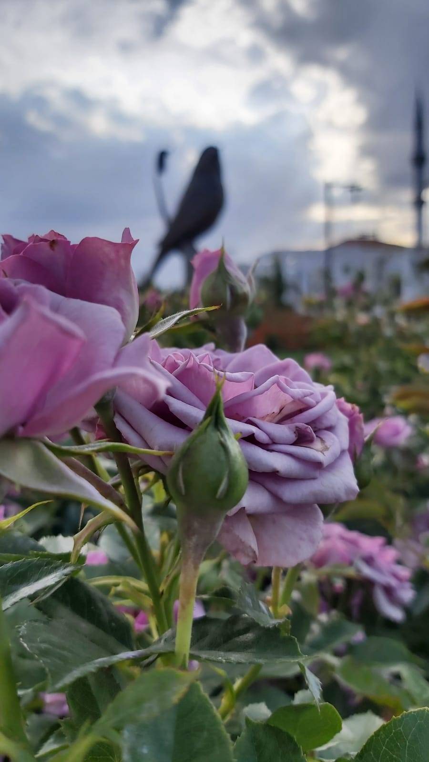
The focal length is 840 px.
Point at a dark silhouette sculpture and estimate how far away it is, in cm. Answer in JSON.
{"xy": [191, 208], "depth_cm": 163.9}
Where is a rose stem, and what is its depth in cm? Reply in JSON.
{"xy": [134, 514], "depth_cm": 25.1}
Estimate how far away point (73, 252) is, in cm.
23.2
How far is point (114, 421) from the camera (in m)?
0.24
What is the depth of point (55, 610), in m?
0.24
